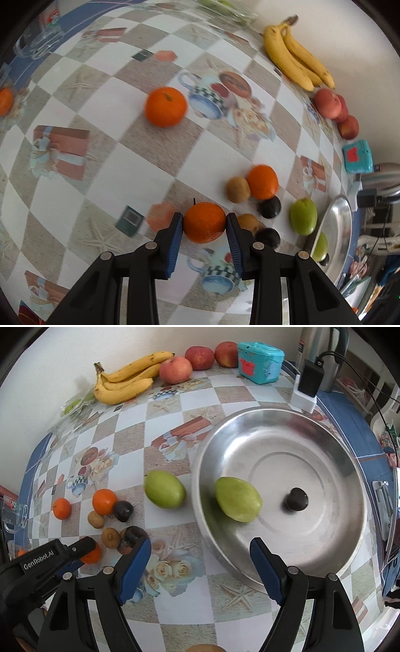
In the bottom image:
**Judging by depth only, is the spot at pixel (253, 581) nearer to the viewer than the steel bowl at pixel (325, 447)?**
yes

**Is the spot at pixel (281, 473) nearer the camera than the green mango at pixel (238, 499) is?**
no

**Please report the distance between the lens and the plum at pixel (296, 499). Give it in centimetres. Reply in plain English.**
The plum at pixel (296, 499) lies at roughly 14.1 centimetres from the camera.

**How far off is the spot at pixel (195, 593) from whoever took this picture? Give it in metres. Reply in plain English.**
The camera is separated from the spot at pixel (195, 593) by 0.144 metres.

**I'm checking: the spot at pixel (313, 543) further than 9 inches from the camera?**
no

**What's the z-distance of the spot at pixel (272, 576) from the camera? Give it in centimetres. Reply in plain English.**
Measured from the camera, the spot at pixel (272, 576) is 7.1 centimetres away.

